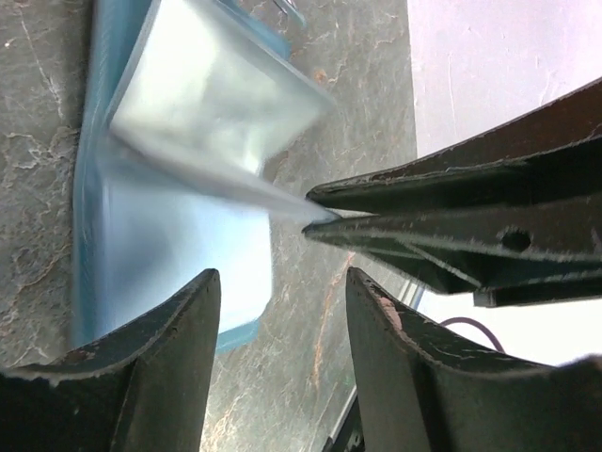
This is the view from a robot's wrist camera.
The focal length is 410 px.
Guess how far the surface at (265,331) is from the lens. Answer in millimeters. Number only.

240

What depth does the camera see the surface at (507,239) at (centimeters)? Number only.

14.3

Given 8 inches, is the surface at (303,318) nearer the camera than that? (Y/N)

N

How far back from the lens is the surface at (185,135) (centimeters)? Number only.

17.5

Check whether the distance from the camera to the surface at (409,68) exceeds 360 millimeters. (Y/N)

Y

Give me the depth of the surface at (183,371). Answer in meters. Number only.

0.093

